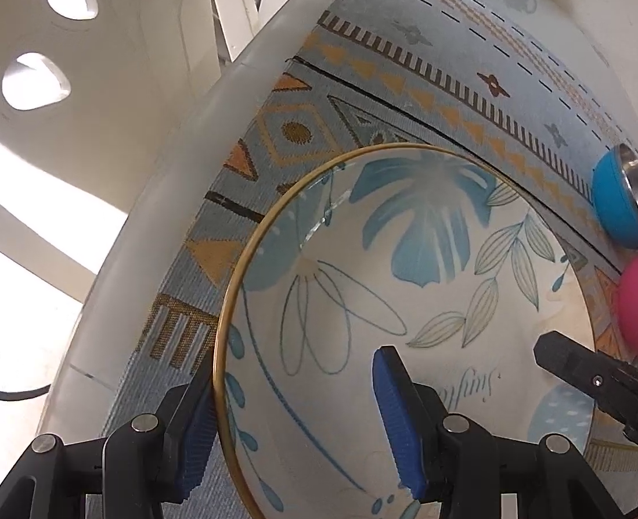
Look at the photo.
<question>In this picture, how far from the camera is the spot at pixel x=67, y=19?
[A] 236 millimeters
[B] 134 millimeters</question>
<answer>B</answer>
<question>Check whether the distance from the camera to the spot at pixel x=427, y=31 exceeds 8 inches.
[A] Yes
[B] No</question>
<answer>A</answer>
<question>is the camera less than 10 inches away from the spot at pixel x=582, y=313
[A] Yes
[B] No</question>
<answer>A</answer>
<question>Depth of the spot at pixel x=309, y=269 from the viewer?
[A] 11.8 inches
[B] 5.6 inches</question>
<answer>B</answer>
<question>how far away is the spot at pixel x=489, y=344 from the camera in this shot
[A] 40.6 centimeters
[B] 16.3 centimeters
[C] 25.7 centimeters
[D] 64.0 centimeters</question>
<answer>B</answer>
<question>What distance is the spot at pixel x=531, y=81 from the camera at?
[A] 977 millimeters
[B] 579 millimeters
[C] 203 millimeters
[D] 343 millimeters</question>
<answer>D</answer>
